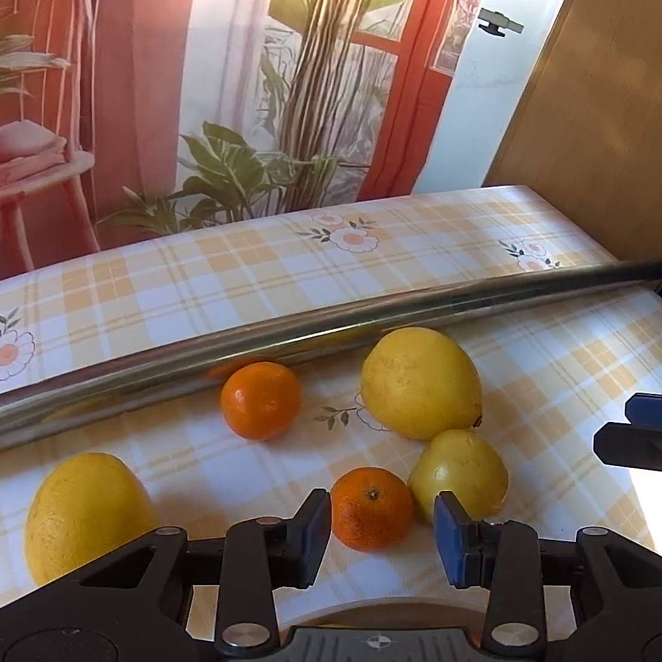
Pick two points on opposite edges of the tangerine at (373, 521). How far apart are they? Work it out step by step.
Actual span: about 3.7 cm
Endpoints: (371, 466), (375, 552)
Span in the image = sqrt((375 - 371)^2 + (552 - 466)^2) = 86 px
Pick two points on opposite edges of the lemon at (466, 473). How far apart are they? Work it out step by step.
Actual span: about 4.4 cm
Endpoints: (409, 478), (507, 471)
Span in the image = sqrt((507 - 409)^2 + (478 - 471)^2) = 98 px
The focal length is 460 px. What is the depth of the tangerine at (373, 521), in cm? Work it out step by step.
Distance from the camera = focal length * actual span / span in the image = 460 * 3.7 / 86 = 19.8 cm
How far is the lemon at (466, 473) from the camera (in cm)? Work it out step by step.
Distance from the camera = focal length * actual span / span in the image = 460 * 4.4 / 98 = 20.7 cm
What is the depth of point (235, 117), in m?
0.487
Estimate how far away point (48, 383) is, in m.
0.173
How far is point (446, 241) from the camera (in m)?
0.387
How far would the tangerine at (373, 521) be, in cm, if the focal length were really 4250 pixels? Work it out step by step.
Distance from the camera = focal length * actual span / span in the image = 4250 * 3.7 / 86 = 182.8 cm
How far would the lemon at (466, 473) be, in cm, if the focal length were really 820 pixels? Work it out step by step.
Distance from the camera = focal length * actual span / span in the image = 820 * 4.4 / 98 = 36.8 cm
